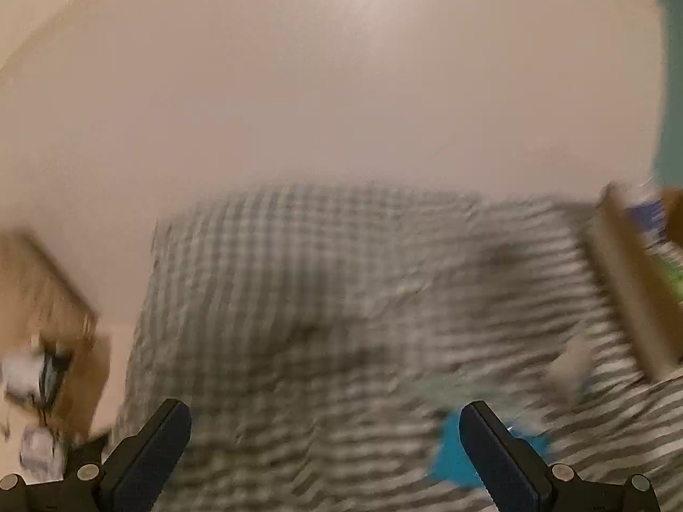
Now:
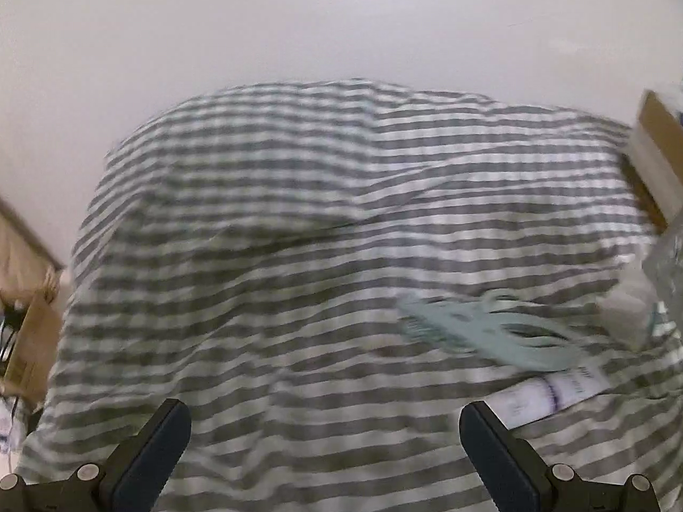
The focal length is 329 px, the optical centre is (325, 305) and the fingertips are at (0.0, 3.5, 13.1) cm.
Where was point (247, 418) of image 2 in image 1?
[295, 453]
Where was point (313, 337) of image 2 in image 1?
[335, 400]
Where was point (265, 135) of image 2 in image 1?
[297, 237]
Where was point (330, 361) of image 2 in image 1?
[347, 418]
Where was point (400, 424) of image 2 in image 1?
[393, 458]
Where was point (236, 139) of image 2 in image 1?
[274, 239]
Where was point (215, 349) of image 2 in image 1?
[266, 407]
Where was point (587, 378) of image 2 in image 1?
[527, 426]
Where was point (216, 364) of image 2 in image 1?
[269, 417]
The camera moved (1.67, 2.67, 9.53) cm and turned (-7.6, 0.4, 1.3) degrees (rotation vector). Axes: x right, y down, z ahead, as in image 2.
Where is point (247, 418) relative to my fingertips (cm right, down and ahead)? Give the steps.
Same point in image 1: (295, 453)
Lens distortion: small
Corrected for the turn = (295, 453) rotated by (7.6, -0.4, -1.3) degrees = (297, 404)
Parallax in x = 297 - 247 = 50 px
Pixels from centre = 297 - 325 = -28 px
Depth = (focal length · move right - pixels from centre · move ahead) / parallax = (329 · 1.67 - (-28) · 9.53) / 50 = (549.43 - (-266.84)) / 50 = 816.27 / 50 = 16.3 cm
Right of the camera ≈ -4.1 cm
Down from the camera ≈ 6.0 cm
From the fingertips = (right, down, depth) - fingertips = (-4.1, 6.0, 16.3) - (0.0, 3.5, 13.1) = (-4.1, 2.5, 3.2) cm
Would the fingertips close on that exact spot? no
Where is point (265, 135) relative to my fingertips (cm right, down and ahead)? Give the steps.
Same point in image 1: (297, 237)
Lens distortion: too large to triangulate
Depth ≈ 24.8 cm
Right of the camera ≈ -5.1 cm
Down from the camera ≈ -14.4 cm
From the fingertips = (right, down, depth) - fingertips = (-5.1, -14.4, 24.8) - (0.0, 3.5, 13.1) = (-5.1, -17.9, 11.7) cm
Would the fingertips close on that exact spot? no
